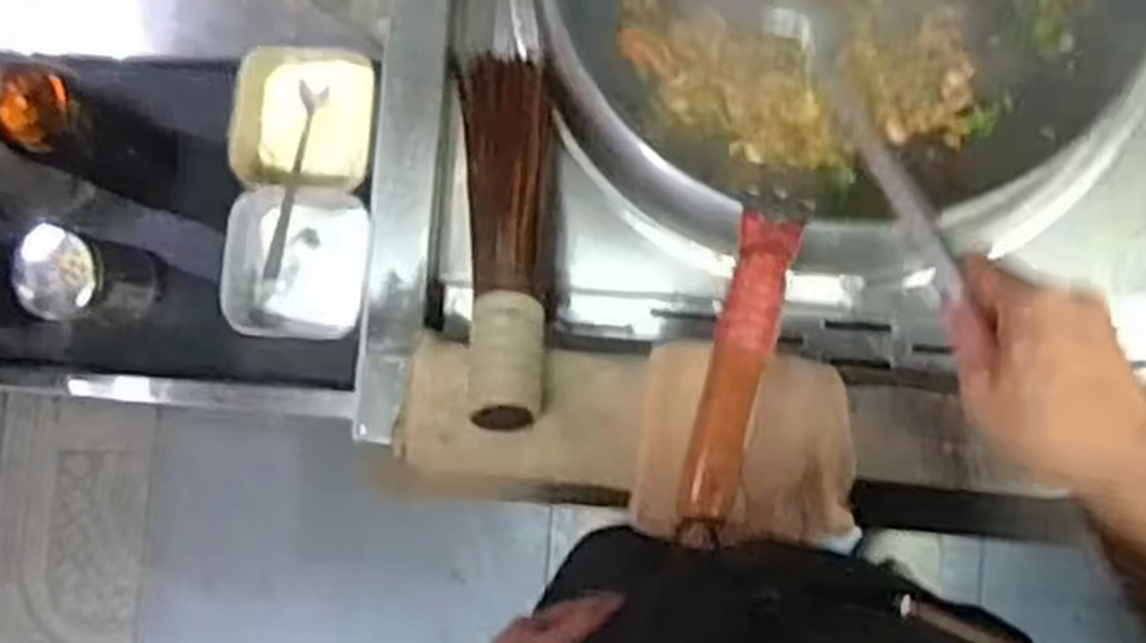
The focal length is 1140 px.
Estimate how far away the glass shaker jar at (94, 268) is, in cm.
83.3
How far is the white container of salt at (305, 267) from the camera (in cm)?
86.1
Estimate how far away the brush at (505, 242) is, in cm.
78.4
